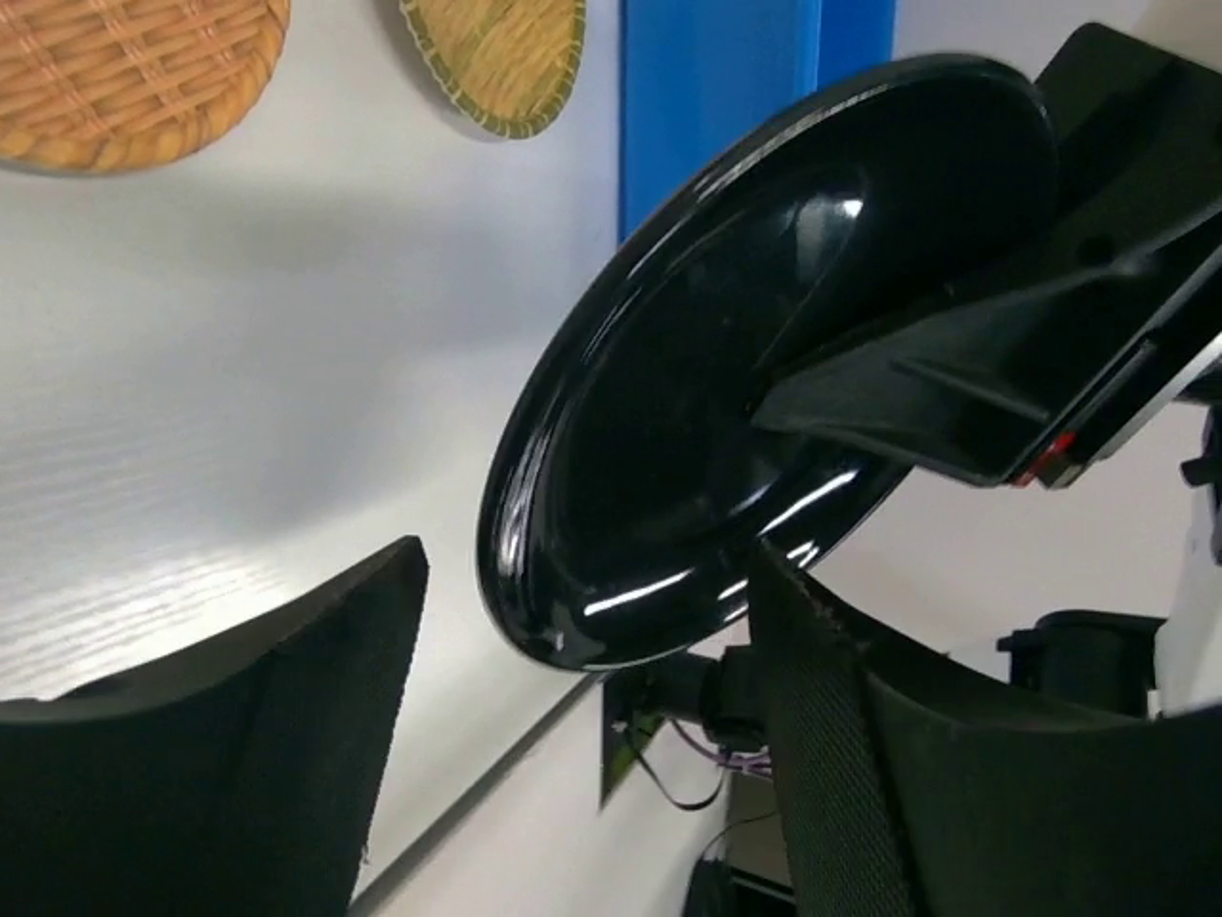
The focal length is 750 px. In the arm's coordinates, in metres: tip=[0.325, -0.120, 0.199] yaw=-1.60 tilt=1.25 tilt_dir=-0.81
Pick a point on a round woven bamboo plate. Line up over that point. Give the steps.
Round woven bamboo plate: pixel (111, 85)
Where the gripper would land: (46, 477)
Offset right in the image ≈ 0.019 m
Offset up in the image ≈ 0.119 m
Image right, in the arm's axes = (cos(yaw), sin(yaw)) = (cos(-1.60), sin(-1.60)) = (-0.029, -1.000)
Image up, in the arm's axes = (-sin(yaw), cos(yaw)) = (1.000, -0.029)
Move = offset right × image right + offset up × image up = 0.019 × (-0.029, -1.000) + 0.119 × (1.000, -0.029) = (0.118, -0.022) m
New position = tip + move = (0.325, -0.120) + (0.118, -0.022) = (0.443, -0.142) m
Distance to move = √(0.118² + (-0.022)²) = 0.120 m
Lined up before the move (within 0.02 m)? 0.120 ≥ 0.02, so no
